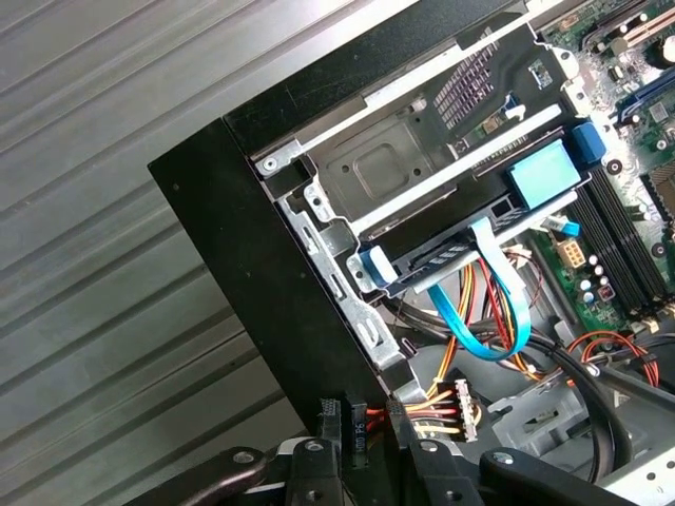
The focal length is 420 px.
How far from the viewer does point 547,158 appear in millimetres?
180

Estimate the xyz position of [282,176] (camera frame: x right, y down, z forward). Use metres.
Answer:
(-0.022, -0.033, 0.167)

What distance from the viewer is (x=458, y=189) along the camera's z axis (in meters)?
0.184

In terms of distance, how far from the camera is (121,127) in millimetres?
335

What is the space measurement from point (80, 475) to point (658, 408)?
0.429 meters

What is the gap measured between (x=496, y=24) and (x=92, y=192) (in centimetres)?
31.6

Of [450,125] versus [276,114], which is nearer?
[276,114]

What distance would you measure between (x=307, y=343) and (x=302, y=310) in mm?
13

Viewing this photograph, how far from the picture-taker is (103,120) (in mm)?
334

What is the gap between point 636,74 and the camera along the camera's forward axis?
0.321 meters

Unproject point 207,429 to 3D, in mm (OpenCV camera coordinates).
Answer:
(-108, 141, 343)

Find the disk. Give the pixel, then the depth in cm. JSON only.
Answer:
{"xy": [434, 251], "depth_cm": 18.5}

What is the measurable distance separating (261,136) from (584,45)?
0.967 feet

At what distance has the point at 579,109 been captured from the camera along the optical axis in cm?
17.8

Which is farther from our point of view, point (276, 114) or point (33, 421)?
point (33, 421)

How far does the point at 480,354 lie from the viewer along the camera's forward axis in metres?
0.211

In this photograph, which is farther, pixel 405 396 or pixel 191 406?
pixel 191 406

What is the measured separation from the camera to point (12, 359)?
339 mm

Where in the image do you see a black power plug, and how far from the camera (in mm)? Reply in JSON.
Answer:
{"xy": [357, 423], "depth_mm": 155}
